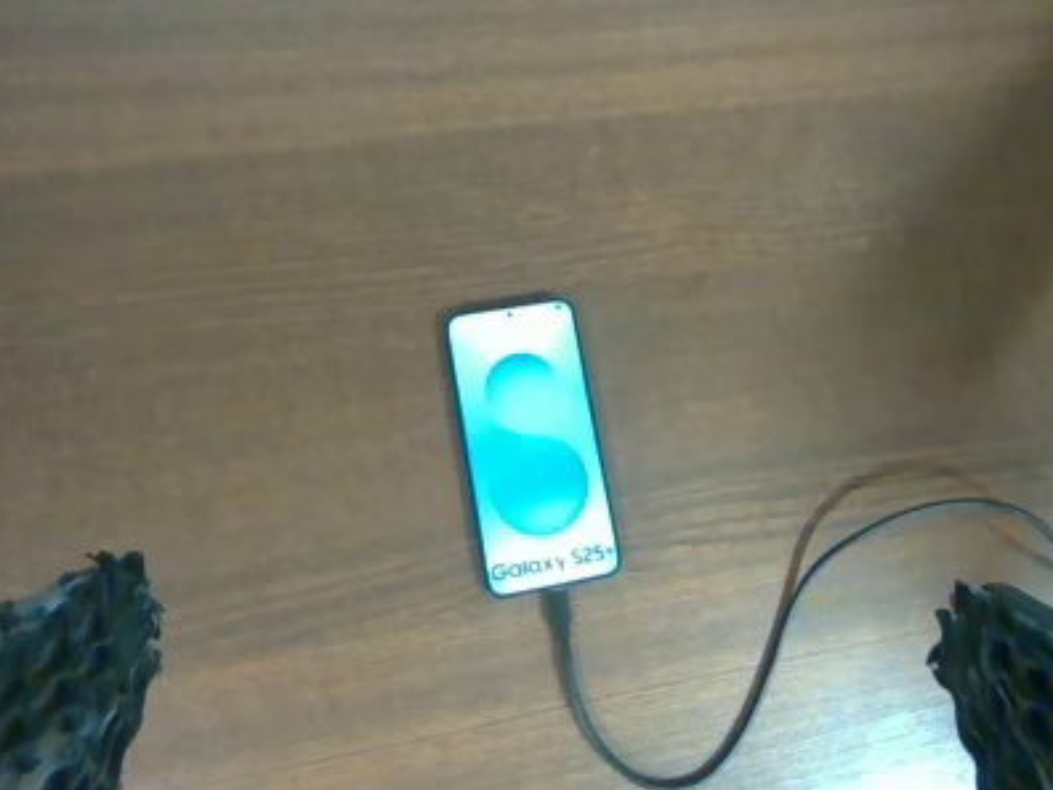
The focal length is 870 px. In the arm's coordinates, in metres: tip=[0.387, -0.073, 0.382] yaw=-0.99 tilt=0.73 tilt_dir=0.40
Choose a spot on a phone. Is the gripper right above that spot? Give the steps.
Phone: at (514, 344)
Going straight down, the gripper lands at: (444, 561)
Gap right in the picture ~ 0.034 m
Gap up in the picture ~ 0.121 m
Picture right, in the arm's axes = (cos(yaw), sin(yaw)) = (cos(-0.99), sin(-0.99)) = (0.549, -0.836)
Picture up, in the arm's axes = (-sin(yaw), cos(yaw)) = (0.836, 0.549)
Move = gap right * picture right + gap up * picture up = 0.034 * (0.549, -0.836) + 0.121 * (0.836, 0.549) = (0.120, 0.038) m
Target = tip + move = (0.387, -0.073) + (0.120, 0.038) = (0.507, -0.035) m
Length of the move = sqrt(0.120**2 + 0.038**2) = 0.126 m
Lined up (within 0.02 m)? 0.126 >= 0.02, so no
